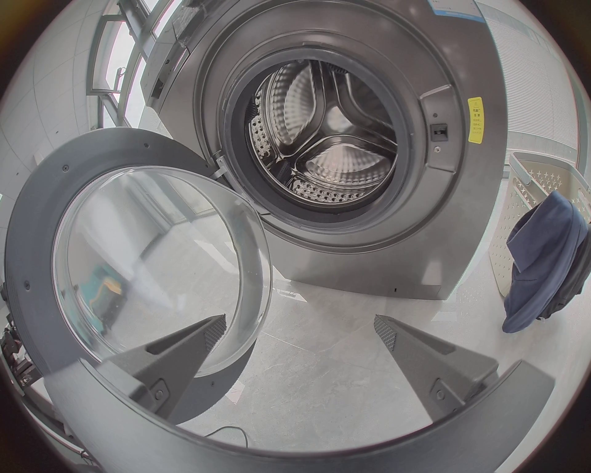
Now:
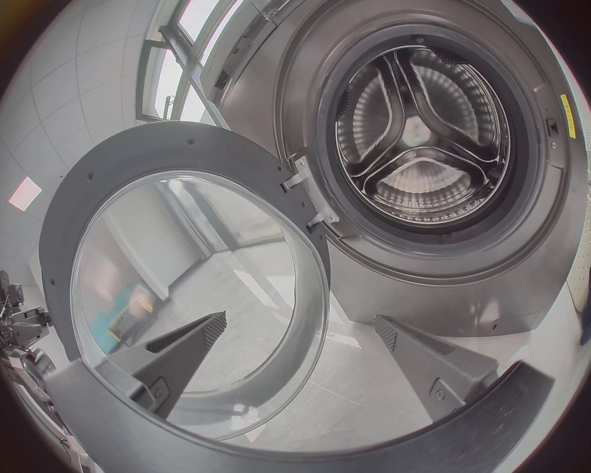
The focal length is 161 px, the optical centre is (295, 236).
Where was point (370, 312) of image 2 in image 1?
[300, 273]
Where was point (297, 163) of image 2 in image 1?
[218, 161]
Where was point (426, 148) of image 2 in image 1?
[345, 136]
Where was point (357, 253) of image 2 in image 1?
[272, 227]
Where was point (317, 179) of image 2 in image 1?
[232, 173]
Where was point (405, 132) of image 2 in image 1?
[331, 119]
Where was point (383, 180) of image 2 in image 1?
[311, 160]
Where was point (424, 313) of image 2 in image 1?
[334, 274]
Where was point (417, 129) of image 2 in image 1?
[339, 117]
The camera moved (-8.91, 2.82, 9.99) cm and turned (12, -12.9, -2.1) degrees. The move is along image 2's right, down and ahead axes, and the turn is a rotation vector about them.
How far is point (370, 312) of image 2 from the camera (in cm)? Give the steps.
In image 1: (300, 273)
Lens distortion: too large to triangulate
Depth ≈ 39.0 cm
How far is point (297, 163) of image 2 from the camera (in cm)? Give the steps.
In image 1: (218, 161)
Lens distortion: too large to triangulate
Depth ≈ 25.8 cm
